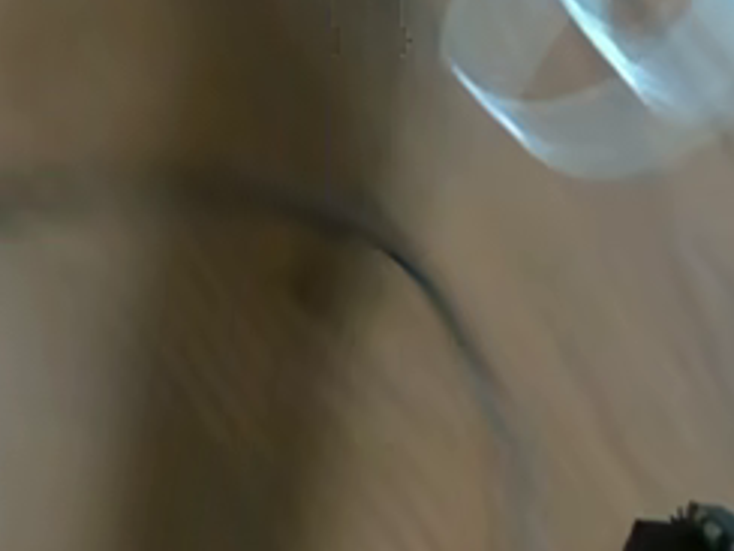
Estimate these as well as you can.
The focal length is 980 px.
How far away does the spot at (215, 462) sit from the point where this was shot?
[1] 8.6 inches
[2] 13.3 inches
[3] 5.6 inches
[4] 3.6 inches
[2] 13.3 inches

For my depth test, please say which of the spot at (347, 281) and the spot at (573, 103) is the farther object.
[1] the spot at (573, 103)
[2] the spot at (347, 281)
[1] the spot at (573, 103)

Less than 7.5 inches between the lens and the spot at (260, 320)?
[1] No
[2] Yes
[1] No

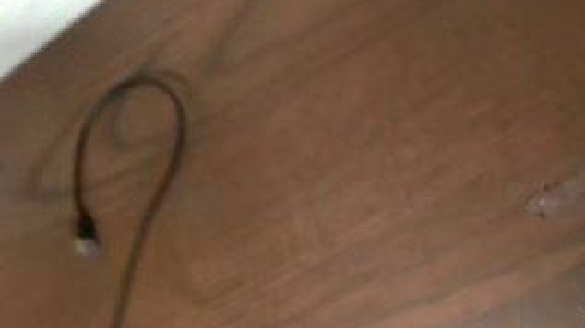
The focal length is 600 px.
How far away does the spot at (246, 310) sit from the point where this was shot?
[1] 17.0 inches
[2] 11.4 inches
[1] 17.0 inches

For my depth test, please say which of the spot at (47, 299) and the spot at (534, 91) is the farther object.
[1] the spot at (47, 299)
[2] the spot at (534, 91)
[1] the spot at (47, 299)

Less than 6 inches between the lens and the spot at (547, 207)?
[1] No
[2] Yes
[1] No

